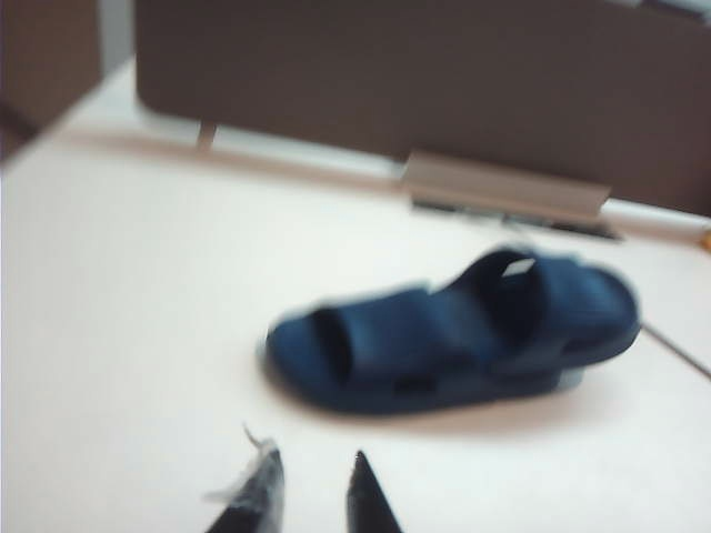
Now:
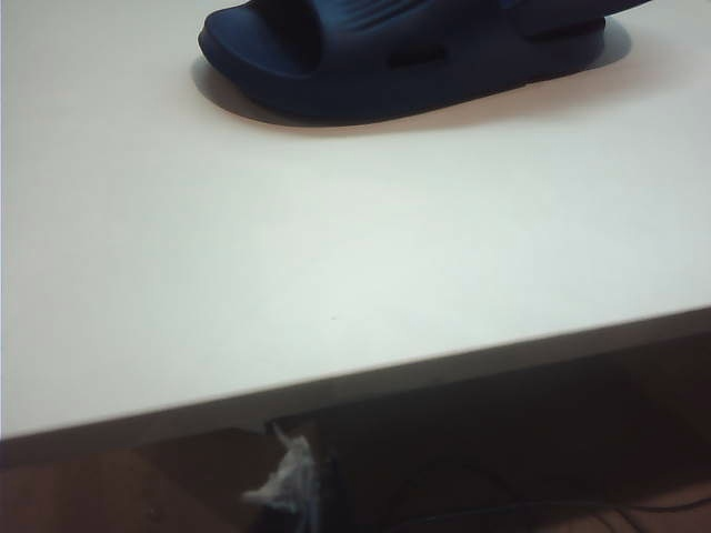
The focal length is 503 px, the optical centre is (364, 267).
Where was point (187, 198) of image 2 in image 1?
[234, 475]
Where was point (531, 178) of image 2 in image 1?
[484, 500]
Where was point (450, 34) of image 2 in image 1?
[441, 370]
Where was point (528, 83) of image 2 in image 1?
[496, 403]
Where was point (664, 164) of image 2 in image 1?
[586, 504]
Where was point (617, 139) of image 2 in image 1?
[554, 472]
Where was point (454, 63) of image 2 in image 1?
[442, 387]
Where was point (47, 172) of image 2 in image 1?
[141, 434]
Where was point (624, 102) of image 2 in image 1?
[566, 435]
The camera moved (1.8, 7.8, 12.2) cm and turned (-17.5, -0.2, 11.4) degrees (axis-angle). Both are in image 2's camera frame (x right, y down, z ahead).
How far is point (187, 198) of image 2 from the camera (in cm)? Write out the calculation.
Match in image 1: (234, 475)
Lens distortion: small
With the camera's turn undone = (234, 475) rotated by (17.5, 0.2, -11.4) degrees = (272, 331)
Shift in y = 331 - 198 = 133 px
Pixels from centre = 331 - 267 = 64 px
Depth = (focal length * move down - pixels from centre * move ahead) / shift = (503 * 7.8 - 64 * 12.2) / 133 = (3923.4 - 780.8) / 133 = 3142.6 / 133 = 23.6 cm
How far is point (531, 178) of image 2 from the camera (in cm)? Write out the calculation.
Match in image 1: (484, 500)
Lens distortion: small
With the camera's turn undone = (484, 500) rotated by (17.5, 0.2, -11.4) degrees = (502, 308)
Shift in y = 308 - 178 = 130 px
Pixels from centre = 308 - 267 = 41 px
Depth = (focal length * move down - pixels from centre * move ahead) / shift = (503 * 7.8 - 41 * 12.2) / 130 = (3923.4 - 500.2) / 130 = 3423.2 / 130 = 26.3 cm
